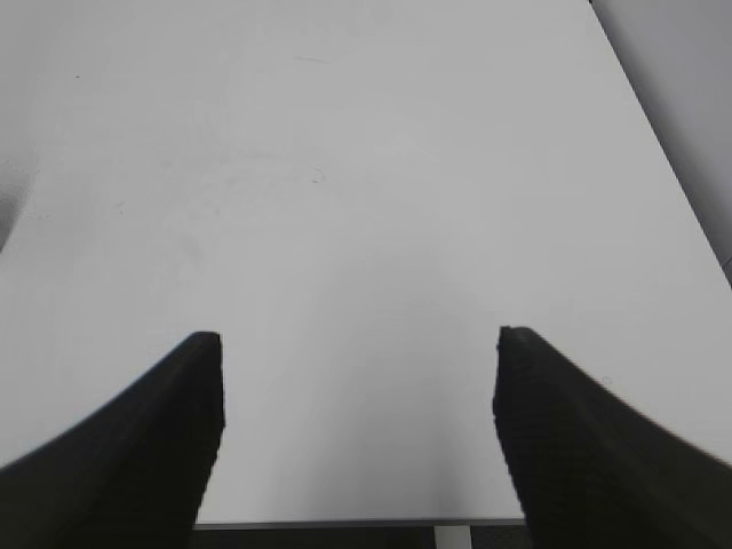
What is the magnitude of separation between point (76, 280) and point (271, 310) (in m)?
0.140

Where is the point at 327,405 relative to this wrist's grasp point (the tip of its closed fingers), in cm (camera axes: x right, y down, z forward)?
(-2.5, 7.1, 23.5)

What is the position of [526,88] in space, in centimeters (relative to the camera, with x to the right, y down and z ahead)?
(15.7, -16.4, 56.1)

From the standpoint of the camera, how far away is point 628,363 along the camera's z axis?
387mm

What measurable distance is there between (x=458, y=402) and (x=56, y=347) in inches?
10.36

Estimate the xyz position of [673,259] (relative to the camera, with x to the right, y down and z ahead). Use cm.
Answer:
(23.8, 0.4, 44.3)

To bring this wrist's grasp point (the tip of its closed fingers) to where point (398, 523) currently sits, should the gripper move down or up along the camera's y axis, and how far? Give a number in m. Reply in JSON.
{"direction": "down", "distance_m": 0.128}

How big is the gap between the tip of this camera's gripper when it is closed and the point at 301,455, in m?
0.239

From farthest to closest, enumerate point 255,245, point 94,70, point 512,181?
1. point 94,70
2. point 512,181
3. point 255,245

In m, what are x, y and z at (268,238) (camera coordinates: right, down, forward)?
(-0.077, -0.012, 0.432)

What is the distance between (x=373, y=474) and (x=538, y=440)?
255 mm

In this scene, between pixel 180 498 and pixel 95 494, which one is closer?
pixel 95 494

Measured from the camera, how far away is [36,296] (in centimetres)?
39.0

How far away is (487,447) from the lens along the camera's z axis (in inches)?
13.64

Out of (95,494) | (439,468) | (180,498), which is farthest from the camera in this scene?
(439,468)

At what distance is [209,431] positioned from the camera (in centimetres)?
10.9

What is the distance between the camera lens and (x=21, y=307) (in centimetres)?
38.5

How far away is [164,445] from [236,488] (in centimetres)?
26.1

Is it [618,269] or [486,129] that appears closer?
[618,269]

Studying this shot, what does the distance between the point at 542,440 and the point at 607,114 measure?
1.694ft

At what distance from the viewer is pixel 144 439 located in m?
0.080

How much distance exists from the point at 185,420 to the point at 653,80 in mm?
628

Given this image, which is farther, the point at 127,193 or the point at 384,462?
the point at 127,193

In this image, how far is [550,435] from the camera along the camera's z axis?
93 millimetres

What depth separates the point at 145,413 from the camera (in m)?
0.085

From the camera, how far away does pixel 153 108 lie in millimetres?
513

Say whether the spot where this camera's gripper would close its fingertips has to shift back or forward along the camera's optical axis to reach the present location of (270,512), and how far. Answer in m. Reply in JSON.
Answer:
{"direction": "forward", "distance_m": 0.196}
